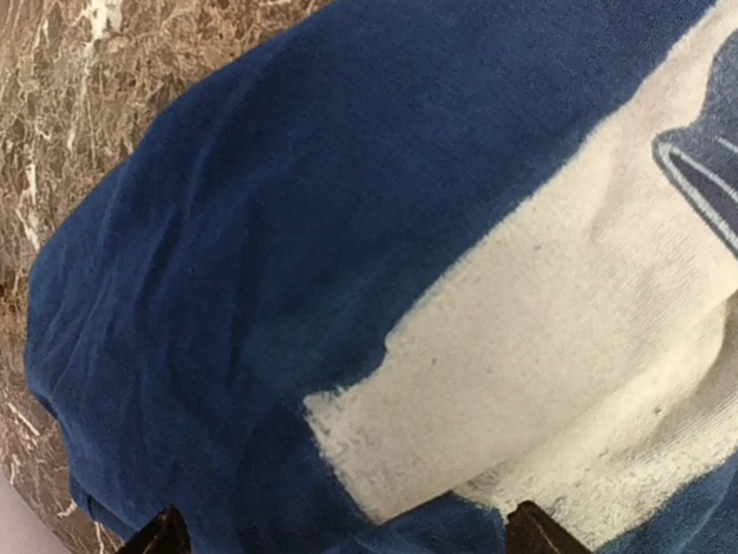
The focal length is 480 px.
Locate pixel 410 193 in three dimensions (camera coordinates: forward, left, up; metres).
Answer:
(0.093, -0.008, 0.017)

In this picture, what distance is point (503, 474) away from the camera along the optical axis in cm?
10.1

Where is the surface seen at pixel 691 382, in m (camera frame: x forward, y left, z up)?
(0.087, -0.072, -0.023)

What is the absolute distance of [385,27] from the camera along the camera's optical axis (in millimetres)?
90

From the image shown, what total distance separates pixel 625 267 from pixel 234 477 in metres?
0.09

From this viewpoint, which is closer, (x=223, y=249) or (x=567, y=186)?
(x=567, y=186)

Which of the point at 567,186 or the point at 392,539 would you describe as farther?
the point at 392,539

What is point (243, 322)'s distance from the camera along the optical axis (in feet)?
0.35

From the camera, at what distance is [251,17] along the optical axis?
0.13m

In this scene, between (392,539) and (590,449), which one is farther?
(392,539)

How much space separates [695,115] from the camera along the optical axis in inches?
2.73

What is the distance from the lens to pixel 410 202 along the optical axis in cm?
9.3

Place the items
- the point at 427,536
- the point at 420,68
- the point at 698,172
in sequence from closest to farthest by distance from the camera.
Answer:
1. the point at 698,172
2. the point at 420,68
3. the point at 427,536

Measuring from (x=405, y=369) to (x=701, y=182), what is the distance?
67mm

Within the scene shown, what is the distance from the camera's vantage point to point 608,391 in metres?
0.08

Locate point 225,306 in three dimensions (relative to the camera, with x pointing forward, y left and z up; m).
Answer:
(0.107, 0.034, -0.007)

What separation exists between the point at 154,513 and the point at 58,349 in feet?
0.23

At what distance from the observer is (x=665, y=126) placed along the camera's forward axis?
0.07 metres

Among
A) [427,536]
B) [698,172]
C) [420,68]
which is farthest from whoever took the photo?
[427,536]

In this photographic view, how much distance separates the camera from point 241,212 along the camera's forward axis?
0.11 m

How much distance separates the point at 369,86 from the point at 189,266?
0.06 metres

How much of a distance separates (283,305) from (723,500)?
0.12 meters

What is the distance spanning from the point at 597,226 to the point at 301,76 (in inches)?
2.69
